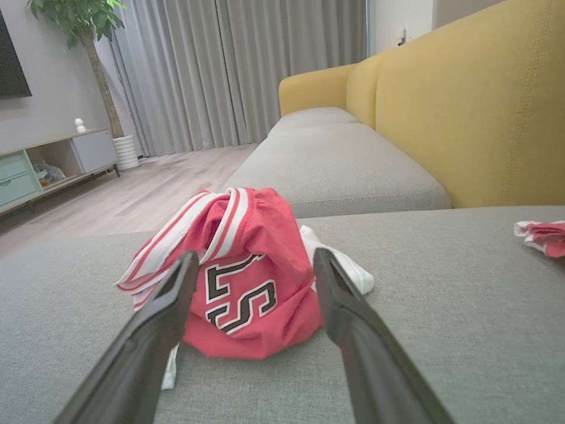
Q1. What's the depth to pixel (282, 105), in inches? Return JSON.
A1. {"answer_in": 116.3}

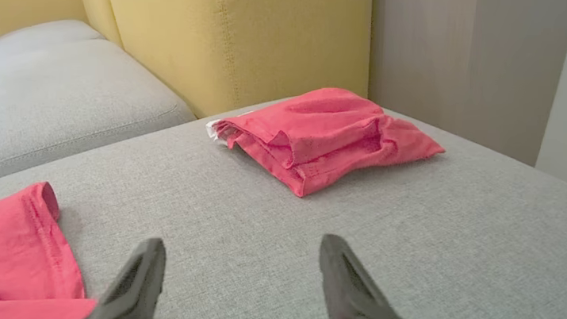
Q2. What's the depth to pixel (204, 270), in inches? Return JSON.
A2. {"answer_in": 9.6}

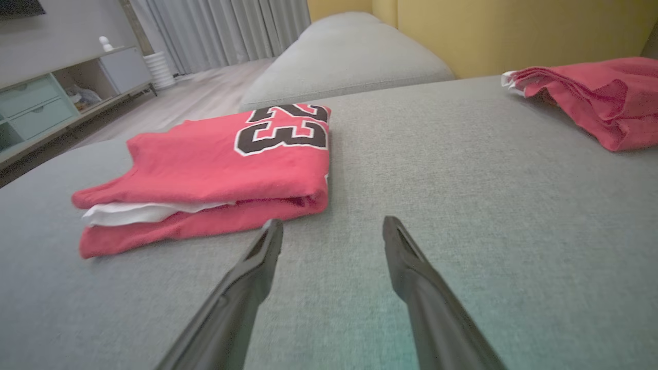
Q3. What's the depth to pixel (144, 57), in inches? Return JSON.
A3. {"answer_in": 101.3}

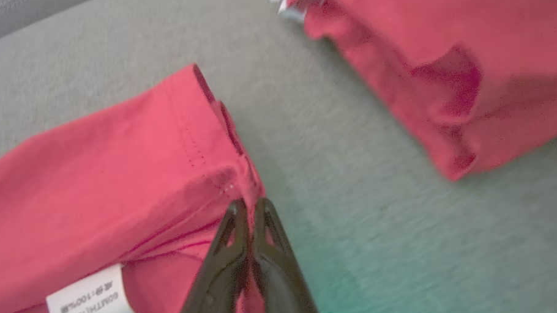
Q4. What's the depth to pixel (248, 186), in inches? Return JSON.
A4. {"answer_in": 4.3}

